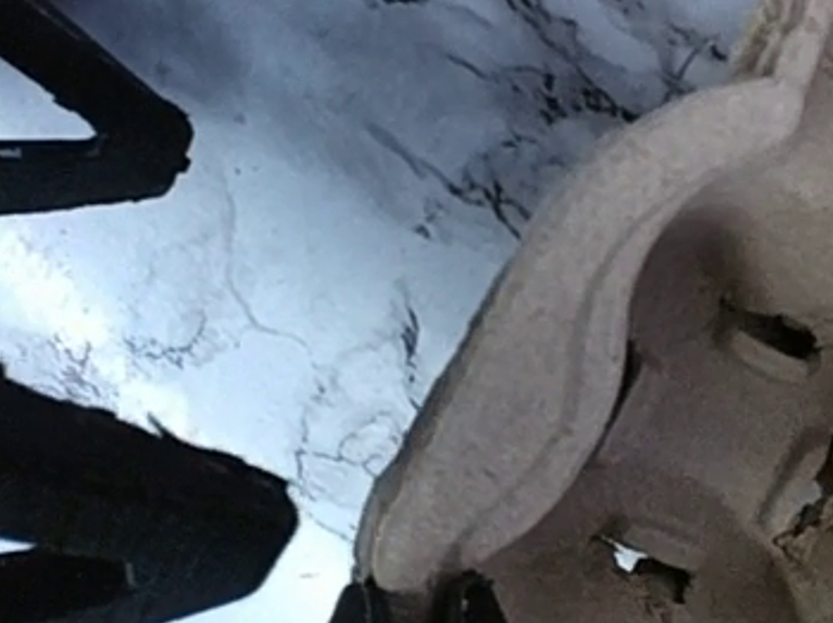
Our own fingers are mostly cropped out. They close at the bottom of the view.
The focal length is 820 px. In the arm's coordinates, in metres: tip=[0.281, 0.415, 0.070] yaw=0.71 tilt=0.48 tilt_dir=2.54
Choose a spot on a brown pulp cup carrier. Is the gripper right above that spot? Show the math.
Brown pulp cup carrier: at (800, 355)
Spot straight below the gripper: (413, 616)
Offset right in the image ≈ 0.060 m
Offset up in the image ≈ 0.026 m
Image right, in the arm's axes = (cos(yaw), sin(yaw)) = (cos(0.71), sin(0.71)) = (0.758, 0.652)
Image up, in the arm's axes = (-sin(yaw), cos(yaw)) = (-0.652, 0.758)
Move = offset right × image right + offset up × image up = 0.060 × (0.758, 0.652) + 0.026 × (-0.652, 0.758) = (0.029, 0.059) m
Goal = tip + move = (0.281, 0.415) + (0.029, 0.059) = (0.310, 0.474) m
Distance to move = √(0.029² + 0.059²) = 0.066 m
Lined up (within 0.02 m)? 0.066 ≥ 0.02, so no
